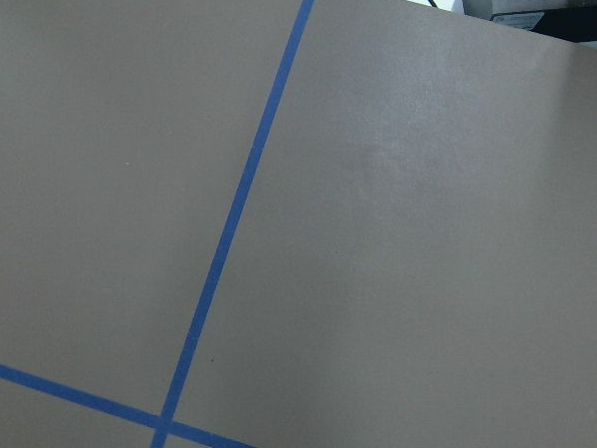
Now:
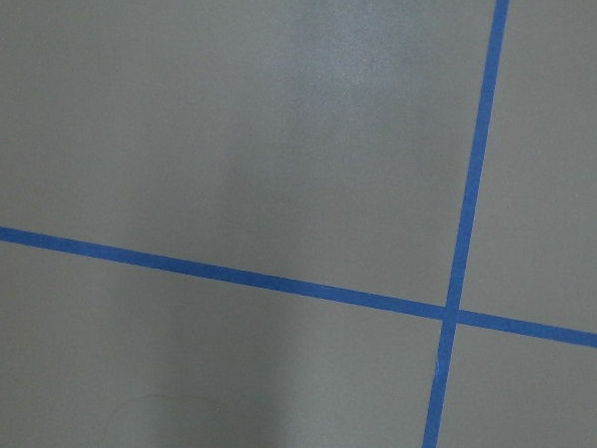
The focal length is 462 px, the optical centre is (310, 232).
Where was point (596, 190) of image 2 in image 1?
out of view
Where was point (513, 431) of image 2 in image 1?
out of view
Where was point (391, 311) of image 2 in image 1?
out of view
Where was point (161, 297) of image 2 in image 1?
out of view
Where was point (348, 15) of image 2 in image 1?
[583, 270]
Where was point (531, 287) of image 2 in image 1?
out of view
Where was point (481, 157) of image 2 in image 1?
out of view
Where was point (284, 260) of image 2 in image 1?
out of view
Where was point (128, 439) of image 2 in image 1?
out of view
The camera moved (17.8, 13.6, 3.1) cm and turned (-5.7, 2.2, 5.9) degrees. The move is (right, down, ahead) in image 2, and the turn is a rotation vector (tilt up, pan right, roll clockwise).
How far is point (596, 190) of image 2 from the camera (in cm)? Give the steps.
In image 1: out of view, so can't triangulate
Depth ≈ 34.6 cm
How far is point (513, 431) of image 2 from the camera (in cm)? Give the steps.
In image 1: out of view, so can't triangulate
Depth ≈ 33.6 cm
